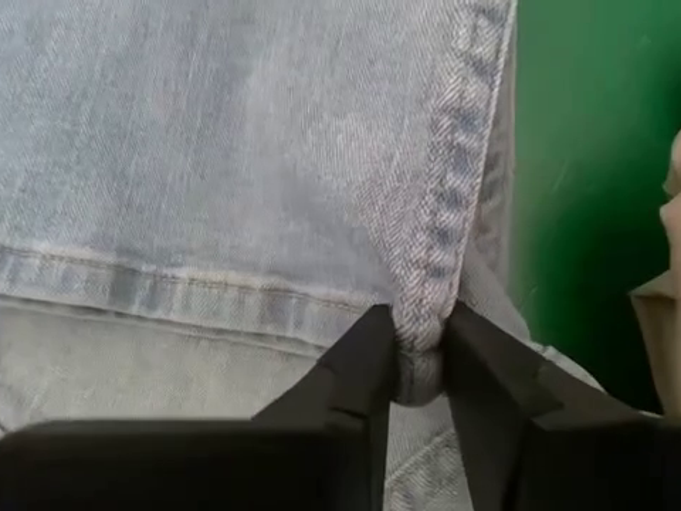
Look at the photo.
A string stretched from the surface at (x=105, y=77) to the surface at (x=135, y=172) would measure 3.3 cm.
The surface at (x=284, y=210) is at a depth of 13.2 cm.
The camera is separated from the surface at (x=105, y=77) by 14.8 cm.
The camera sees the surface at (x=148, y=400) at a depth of 13.9 cm.
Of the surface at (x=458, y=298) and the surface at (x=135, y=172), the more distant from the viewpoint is the surface at (x=135, y=172).
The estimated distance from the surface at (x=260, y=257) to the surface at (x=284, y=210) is 1.5 cm.
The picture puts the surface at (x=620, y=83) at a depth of 15.9 cm.
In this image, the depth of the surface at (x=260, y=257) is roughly 13.3 cm.
